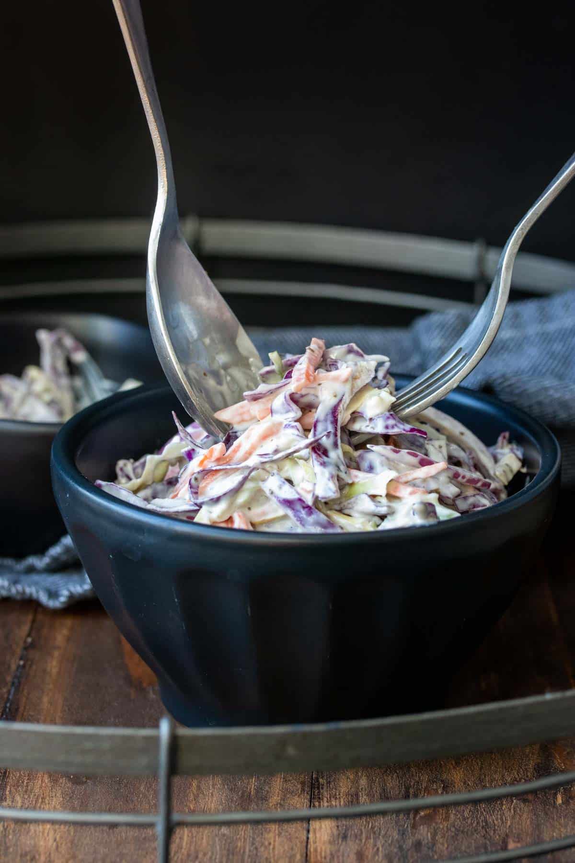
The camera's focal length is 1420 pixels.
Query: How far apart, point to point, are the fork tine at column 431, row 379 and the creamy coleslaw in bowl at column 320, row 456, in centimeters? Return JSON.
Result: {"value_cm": 5.8}
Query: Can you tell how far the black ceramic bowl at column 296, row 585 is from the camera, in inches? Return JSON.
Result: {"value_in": 14.6}
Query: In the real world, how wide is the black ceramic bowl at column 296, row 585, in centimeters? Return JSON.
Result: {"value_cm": 11.7}
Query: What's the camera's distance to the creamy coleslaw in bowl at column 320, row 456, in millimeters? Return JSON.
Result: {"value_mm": 400}
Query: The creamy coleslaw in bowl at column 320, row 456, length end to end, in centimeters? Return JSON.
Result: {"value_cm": 12.4}
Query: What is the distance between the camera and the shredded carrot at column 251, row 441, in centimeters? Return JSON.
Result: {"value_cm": 41.0}
